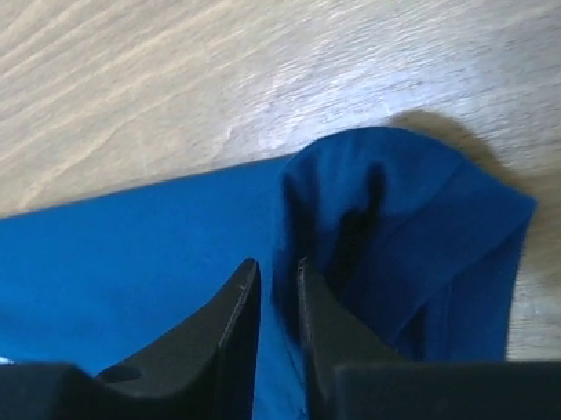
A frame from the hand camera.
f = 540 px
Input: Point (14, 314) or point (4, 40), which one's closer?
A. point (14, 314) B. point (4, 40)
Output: B.
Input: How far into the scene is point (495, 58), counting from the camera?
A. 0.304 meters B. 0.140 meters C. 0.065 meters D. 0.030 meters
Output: B.
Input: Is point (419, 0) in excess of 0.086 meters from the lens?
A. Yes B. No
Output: A.
